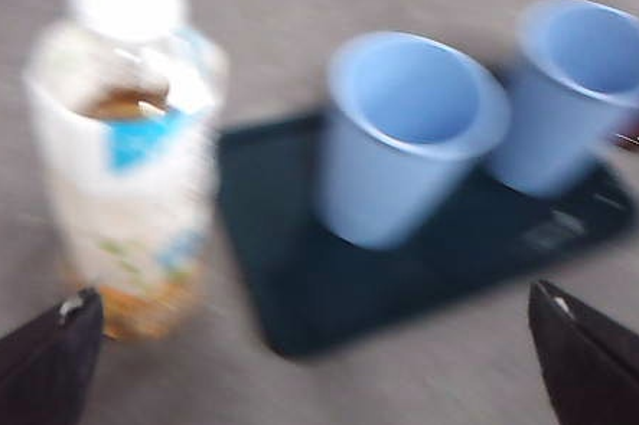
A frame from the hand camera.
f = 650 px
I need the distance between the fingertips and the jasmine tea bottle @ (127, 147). about 11.6 cm
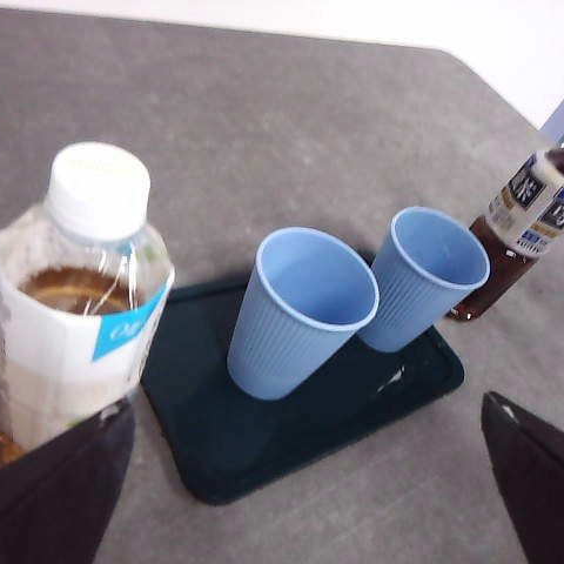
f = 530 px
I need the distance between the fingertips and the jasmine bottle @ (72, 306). about 10.5 cm
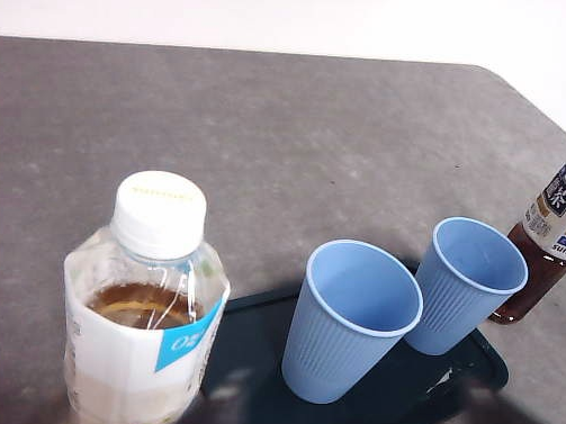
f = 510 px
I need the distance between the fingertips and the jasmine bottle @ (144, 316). about 10.6 cm
